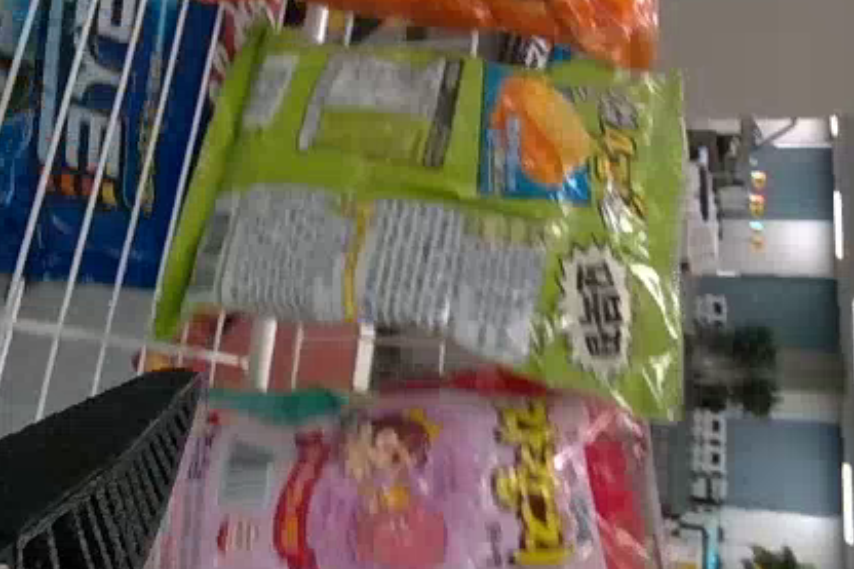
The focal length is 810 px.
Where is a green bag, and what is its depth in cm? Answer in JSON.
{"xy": [489, 206], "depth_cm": 33.3}
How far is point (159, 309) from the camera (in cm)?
34.1
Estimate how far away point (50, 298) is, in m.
0.373
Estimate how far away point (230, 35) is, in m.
0.410
